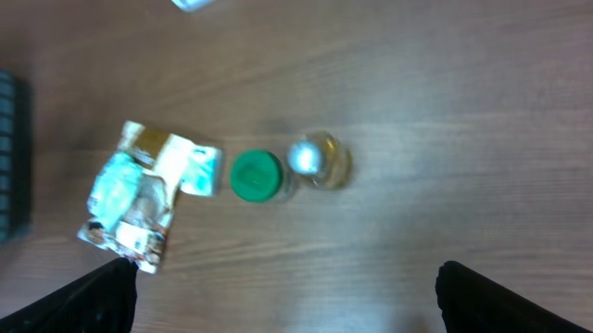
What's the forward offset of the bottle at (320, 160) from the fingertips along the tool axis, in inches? ~6.9 in
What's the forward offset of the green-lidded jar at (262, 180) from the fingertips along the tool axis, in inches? ~9.9 in
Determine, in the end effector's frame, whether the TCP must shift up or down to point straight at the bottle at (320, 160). Down
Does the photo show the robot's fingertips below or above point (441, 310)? Above
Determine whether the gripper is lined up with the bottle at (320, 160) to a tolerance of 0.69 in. No
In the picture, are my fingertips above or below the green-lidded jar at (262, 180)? Below
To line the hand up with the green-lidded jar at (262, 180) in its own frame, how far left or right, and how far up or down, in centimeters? 4.0 cm left / 9.8 cm down
